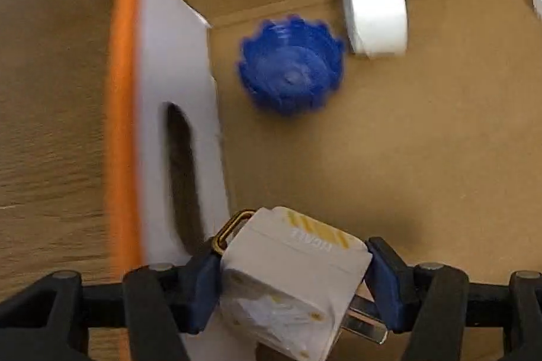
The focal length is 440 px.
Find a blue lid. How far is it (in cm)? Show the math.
Location: (291, 65)
Edge pixels: (238, 63), (342, 67)
Size in the image = √((342 - 238)² + (67 - 63)²) = 104 px
Real size ≈ 5.2 cm
Depth = focal length · real size / size in the image = 440 · 5.2 / 104 = 22.0 cm
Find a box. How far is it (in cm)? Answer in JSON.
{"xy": [508, 146], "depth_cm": 20.5}
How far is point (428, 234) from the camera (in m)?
0.190
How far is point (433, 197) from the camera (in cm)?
19.7
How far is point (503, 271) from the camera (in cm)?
17.8
